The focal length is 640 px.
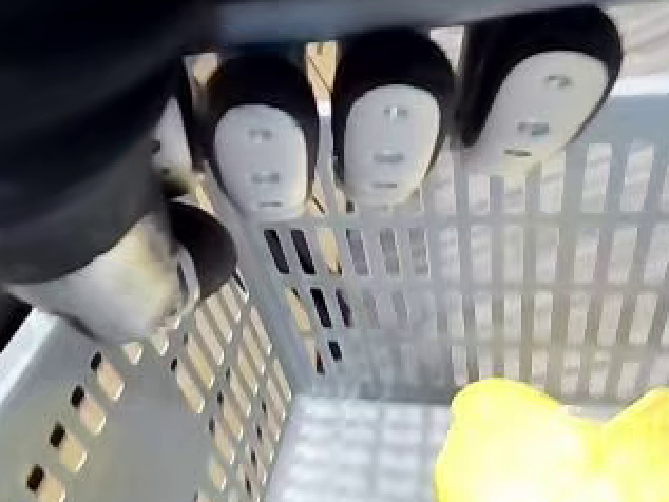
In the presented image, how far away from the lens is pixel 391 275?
30.8 centimetres

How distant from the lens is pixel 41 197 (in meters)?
0.063

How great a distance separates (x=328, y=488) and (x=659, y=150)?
0.219m

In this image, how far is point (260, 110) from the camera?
0.080 metres

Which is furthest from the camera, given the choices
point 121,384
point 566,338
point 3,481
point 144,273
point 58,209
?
point 566,338

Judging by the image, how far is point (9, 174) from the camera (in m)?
0.060

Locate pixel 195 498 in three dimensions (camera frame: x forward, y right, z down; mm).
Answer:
(262, -58, 102)

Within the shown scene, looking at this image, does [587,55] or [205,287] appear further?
[205,287]

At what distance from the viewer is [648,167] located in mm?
253

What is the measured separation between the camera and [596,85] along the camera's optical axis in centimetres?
8.3

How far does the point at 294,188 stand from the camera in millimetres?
97

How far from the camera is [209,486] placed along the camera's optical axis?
0.904 feet

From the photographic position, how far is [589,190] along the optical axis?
0.887 feet

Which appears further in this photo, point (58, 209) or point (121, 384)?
point (121, 384)

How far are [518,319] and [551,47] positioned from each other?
27.6 cm

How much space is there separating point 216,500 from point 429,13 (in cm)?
25.8

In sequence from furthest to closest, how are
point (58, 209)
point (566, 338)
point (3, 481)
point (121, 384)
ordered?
point (566, 338) > point (121, 384) > point (3, 481) > point (58, 209)

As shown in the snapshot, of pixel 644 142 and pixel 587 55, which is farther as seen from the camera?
pixel 644 142

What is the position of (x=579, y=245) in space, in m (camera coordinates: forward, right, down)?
(0.276, 0.100, -0.003)

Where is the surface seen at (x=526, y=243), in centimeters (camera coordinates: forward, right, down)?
(28.1, 8.1, -0.4)

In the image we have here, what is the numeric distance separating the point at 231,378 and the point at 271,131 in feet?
0.776

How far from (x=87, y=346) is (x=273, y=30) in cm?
16.0
